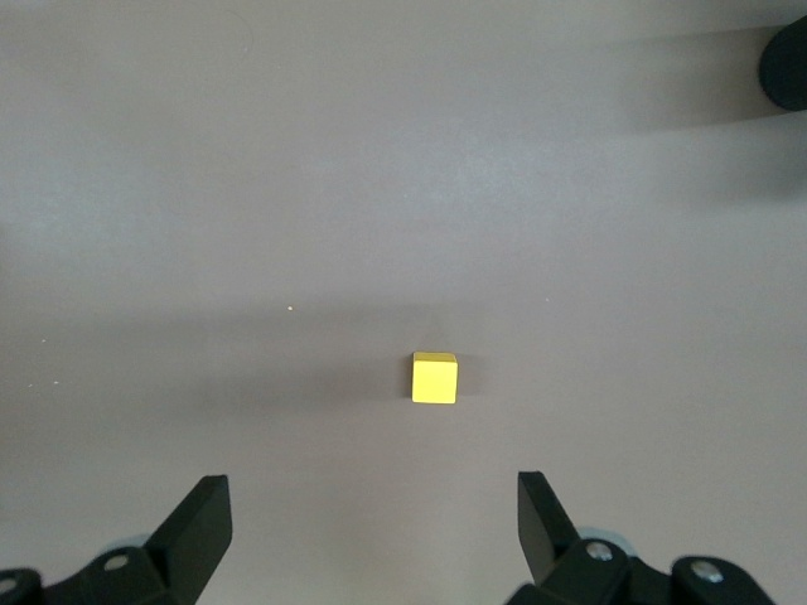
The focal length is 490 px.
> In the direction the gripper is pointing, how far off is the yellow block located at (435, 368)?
I'd say 15.0 in.
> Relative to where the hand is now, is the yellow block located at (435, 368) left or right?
I'm going with right.
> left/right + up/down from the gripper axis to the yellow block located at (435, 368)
Move 1.8 in right and 2.2 in down.
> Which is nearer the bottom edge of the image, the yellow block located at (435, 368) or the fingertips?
The fingertips are closer to the bottom edge than the yellow block located at (435, 368).
